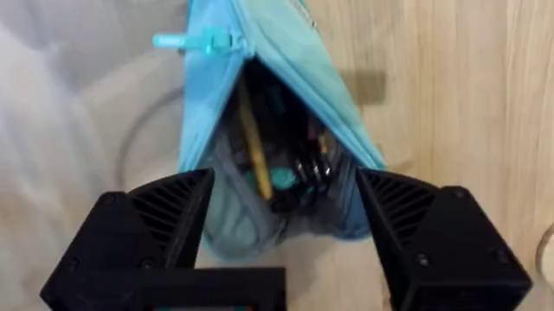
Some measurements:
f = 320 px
In terms of distance from the camera, does pixel (8, 39) exceed pixel (463, 149)?
Answer:
no
Quick one: depth of pixel (103, 45)? (Unit: cm) Tell me briefly.
Answer:
25.2 centimeters, roughly.
What is the distance between the camera and pixel (365, 90)? (Unit: cm) Tell me briefly.
Answer:
27.9 centimeters or so.
Check if pixel (66, 107) is closer to camera than pixel (180, 196).
Answer:
no
I'd like the distance from the camera to pixel (119, 167). (Unit: cm) Tell me briefly.
Answer:
Roughly 27.9 centimeters from the viewpoint.
What's the distance between pixel (180, 196) and pixel (463, 149)? (Unit: cm) Tell me briefly.
Answer:
Somewhere around 26.8 centimeters.
